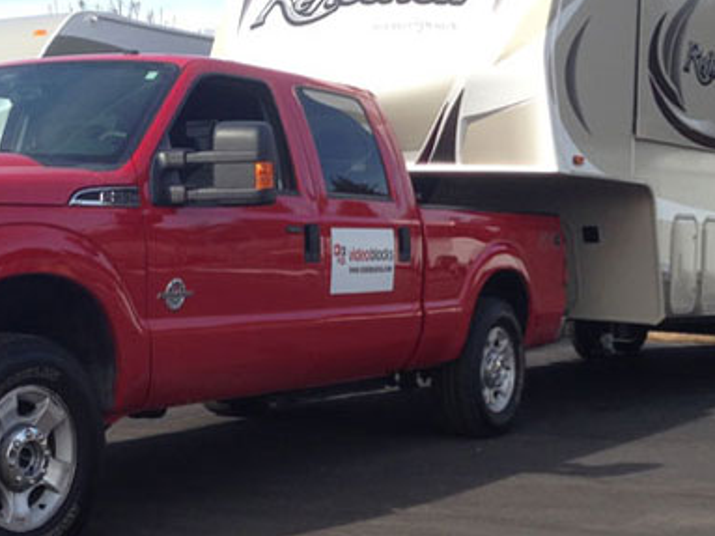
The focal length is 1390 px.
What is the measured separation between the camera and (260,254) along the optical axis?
6.14 m

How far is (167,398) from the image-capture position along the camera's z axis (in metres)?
5.80

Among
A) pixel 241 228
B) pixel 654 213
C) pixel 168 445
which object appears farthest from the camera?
pixel 654 213

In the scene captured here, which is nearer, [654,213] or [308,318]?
[308,318]

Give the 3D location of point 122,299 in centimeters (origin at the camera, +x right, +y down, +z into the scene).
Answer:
(-92, 13, 538)

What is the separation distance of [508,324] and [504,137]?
3.72ft

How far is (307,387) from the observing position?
681cm

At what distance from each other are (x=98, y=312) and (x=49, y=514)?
804mm

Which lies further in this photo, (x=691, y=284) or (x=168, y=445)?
(x=691, y=284)

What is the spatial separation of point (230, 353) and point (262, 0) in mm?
4594

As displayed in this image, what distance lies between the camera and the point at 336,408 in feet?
31.9

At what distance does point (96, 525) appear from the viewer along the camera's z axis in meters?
5.83

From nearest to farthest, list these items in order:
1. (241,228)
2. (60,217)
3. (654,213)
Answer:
(60,217) < (241,228) < (654,213)

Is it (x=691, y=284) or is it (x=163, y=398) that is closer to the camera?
(x=163, y=398)

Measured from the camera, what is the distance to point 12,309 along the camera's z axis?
534 centimetres

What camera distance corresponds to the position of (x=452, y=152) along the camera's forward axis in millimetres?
8600

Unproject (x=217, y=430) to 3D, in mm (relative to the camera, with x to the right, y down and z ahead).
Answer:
(-868, 1007, 8584)

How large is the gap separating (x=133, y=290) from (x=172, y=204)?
414 millimetres

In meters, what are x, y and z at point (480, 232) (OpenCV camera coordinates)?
(0.71, -0.21, 8.16)

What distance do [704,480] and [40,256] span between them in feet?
12.8

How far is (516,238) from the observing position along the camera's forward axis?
8.60 metres

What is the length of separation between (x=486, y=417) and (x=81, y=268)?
3747 mm

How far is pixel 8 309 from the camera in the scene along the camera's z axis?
532 centimetres
